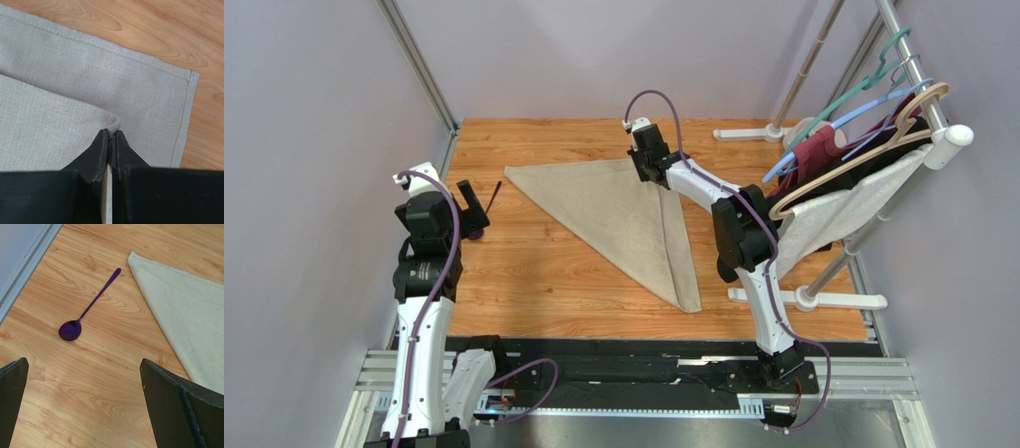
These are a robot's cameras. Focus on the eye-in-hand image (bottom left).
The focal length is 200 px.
[request] Could you estimate how far the dark-purple spoon near (70, 331) is from the fingertips of the gripper, in cm? Round it. Say it as you would aloud.
[reply] twenty-four centimetres
[request] How far should I advance the hand so its fingertips are level with the napkin near (219, 327), in cm? Round it. Say it as you would aloud.
[reply] twenty-two centimetres
[request] Can you confirm the napkin near (219, 327) lies to the right of the end effector? Write 1 for yes and 0 for no.
[reply] 1
